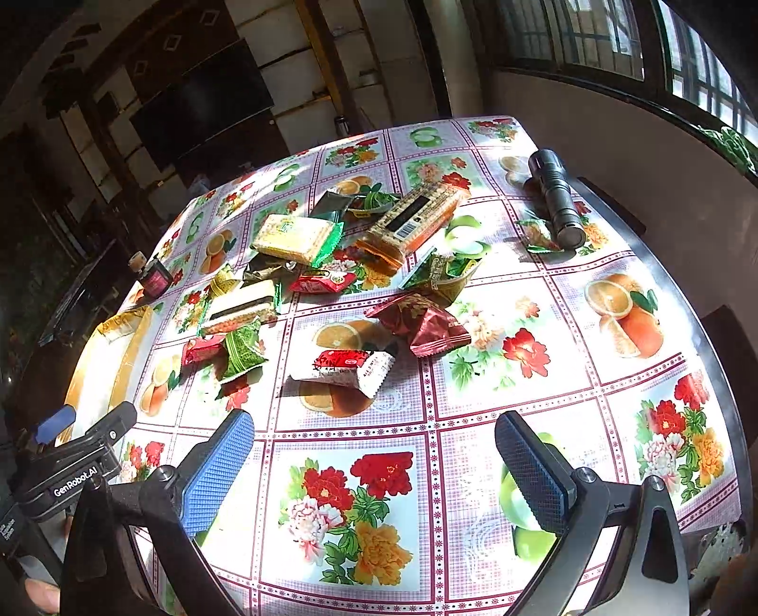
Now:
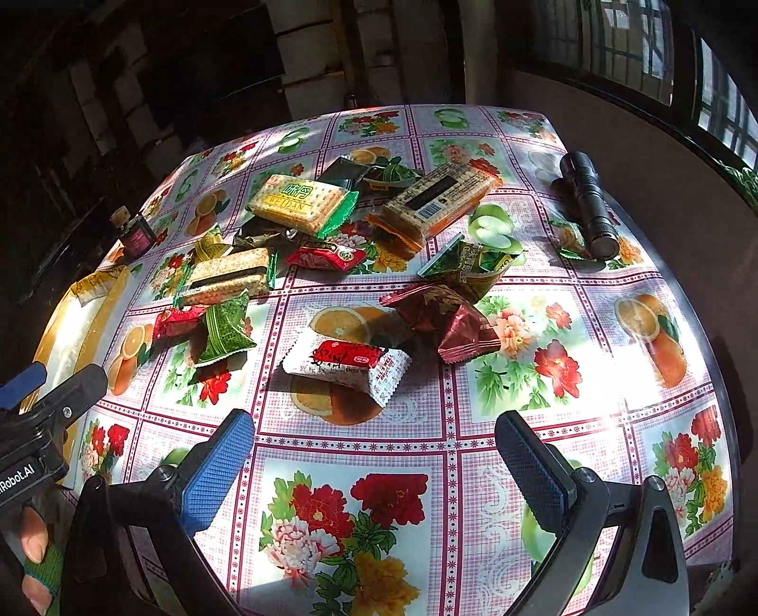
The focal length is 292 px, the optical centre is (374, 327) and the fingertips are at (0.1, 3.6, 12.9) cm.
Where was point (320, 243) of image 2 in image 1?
[315, 271]
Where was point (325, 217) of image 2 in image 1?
[317, 248]
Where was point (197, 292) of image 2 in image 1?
[216, 322]
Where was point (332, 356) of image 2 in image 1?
[328, 362]
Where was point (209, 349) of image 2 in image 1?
[230, 368]
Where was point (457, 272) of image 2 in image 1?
[429, 281]
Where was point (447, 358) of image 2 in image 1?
[419, 353]
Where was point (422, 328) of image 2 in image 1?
[400, 332]
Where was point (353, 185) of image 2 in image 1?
[340, 216]
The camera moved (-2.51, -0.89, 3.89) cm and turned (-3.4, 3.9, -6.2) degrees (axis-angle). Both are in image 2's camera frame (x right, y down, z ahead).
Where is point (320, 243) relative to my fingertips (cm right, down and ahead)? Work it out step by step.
In image 1: (315, 271)
Lens distortion: small
With the camera's turn undone = (315, 271) rotated by (3.4, -3.9, 6.2) degrees = (301, 244)
Parallax in x = 301 - 320 = -19 px
Pixels from centre = 301 - 374 = -73 px
Depth = (focal length × move right - pixels from centre × move ahead) / parallax = (292 × (-2.51) - (-73) × 3.89) / (-19) = (-732.92 - (-283.97)) / (-19) = -448.95 / (-19) = 23.6 cm
Right of the camera ≈ -4.5 cm
Down from the camera ≈ -7.0 cm
Offset = (right, down, depth) - fingertips = (-4.5, -7.0, 23.6) - (0.1, 3.6, 12.9) = (-4.6, -10.6, 10.7) cm
Is that point where the fingertips would close? no
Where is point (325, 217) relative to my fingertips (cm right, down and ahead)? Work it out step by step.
In image 1: (317, 248)
Lens distortion: small
With the camera's turn undone = (317, 248) rotated by (3.4, -3.9, 6.2) degrees = (305, 221)
Parallax in x = 305 - 325 = -20 px
Pixels from centre = 305 - 374 = -69 px
Depth = (focal length × move right - pixels from centre × move ahead) / parallax = (292 × (-2.51) - (-69) × 3.89) / (-20) = (-732.92 - (-268.41)) / (-20) = -464.51 / (-20) = 23.2 cm
Right of the camera ≈ -4.1 cm
Down from the camera ≈ -9.3 cm
Offset = (right, down, depth) - fingertips = (-4.1, -9.3, 23.2) - (0.1, 3.6, 12.9) = (-4.2, -12.9, 10.3) cm
Is that point where the fingertips would close? no
